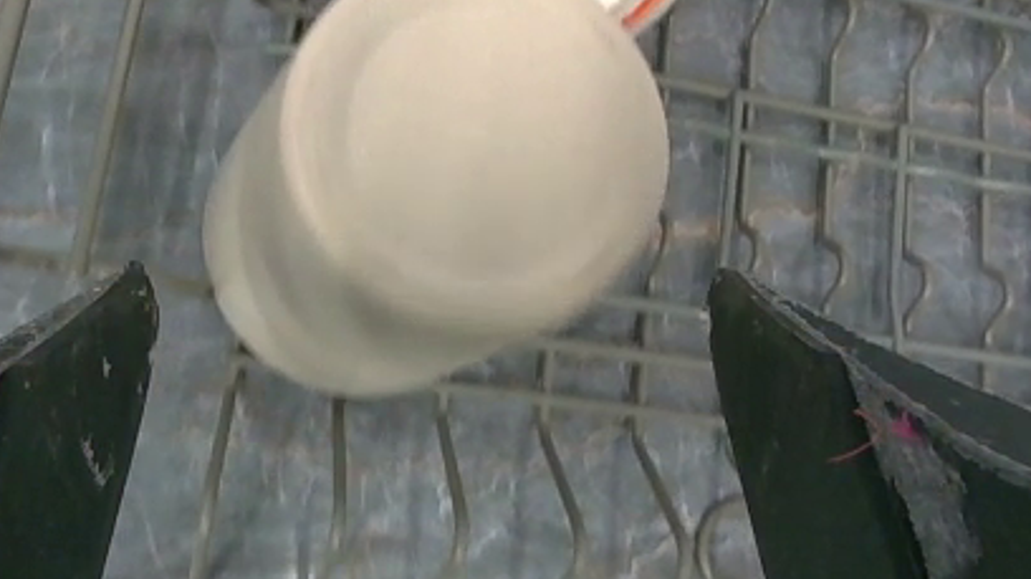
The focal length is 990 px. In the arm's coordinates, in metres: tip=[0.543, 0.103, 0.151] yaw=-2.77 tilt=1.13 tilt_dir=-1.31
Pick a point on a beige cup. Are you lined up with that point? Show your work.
Beige cup: pixel (443, 178)
Spot straight below the gripper: (430, 299)
Offset right in the picture ≈ 0.000 m
Offset up in the picture ≈ 0.017 m
Picture right, in the arm's axes = (cos(yaw), sin(yaw)) = (cos(-2.77), sin(-2.77)) = (-0.932, -0.363)
Picture up, in the arm's axes = (-sin(yaw), cos(yaw)) = (0.363, -0.932)
Move = offset right · picture right + offset up · picture up = 0.000 · (-0.932, -0.363) + 0.017 · (0.363, -0.932) = (0.006, -0.016) m
Goal = tip + move = (0.543, 0.103) + (0.006, -0.016) = (0.549, 0.087) m
Distance to move = √(0.006² + (-0.016)²) = 0.017 m
Lined up (within 0.02 m)? 0.017 < 0.02, so yes
